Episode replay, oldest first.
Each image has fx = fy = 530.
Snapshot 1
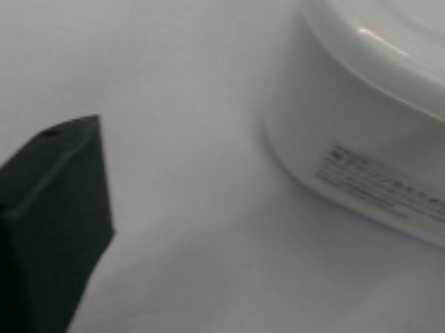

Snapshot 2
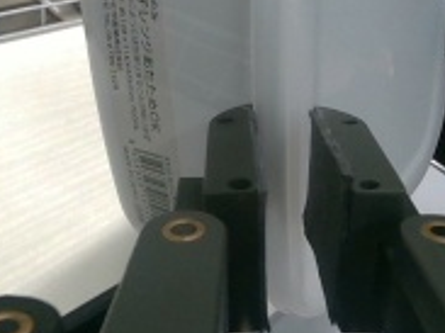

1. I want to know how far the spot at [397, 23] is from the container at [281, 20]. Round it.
0.08 metres
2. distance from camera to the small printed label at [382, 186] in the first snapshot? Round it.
0.14 metres
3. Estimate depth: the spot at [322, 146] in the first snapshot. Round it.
0.14 metres
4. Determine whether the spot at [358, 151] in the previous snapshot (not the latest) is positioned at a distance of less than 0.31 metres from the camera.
Yep
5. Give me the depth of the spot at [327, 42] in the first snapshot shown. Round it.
0.11 metres
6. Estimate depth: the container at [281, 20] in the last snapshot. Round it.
0.12 metres
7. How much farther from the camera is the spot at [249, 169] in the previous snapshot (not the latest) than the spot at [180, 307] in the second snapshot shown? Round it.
0.09 metres
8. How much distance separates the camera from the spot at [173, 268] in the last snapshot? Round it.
0.07 metres
